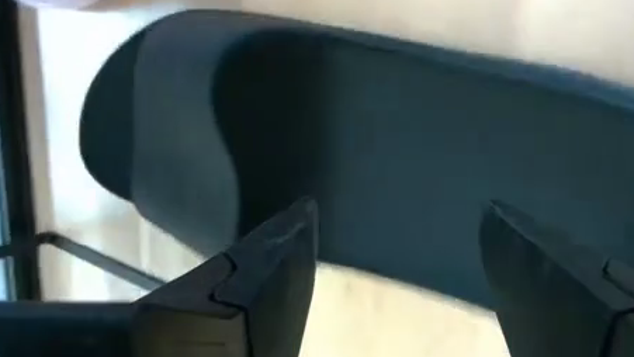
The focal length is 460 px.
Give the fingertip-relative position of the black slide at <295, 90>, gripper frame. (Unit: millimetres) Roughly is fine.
left: 37; up: 10; forward: 93
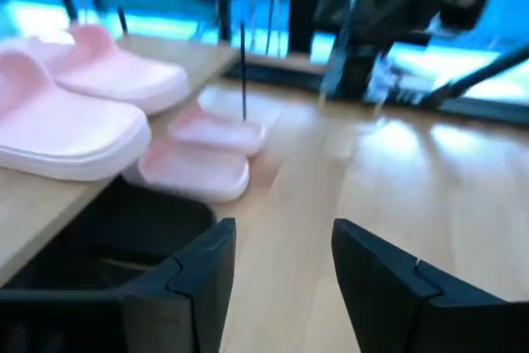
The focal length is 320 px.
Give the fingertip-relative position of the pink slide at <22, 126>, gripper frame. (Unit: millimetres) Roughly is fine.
left: 197; up: 10; forward: 152
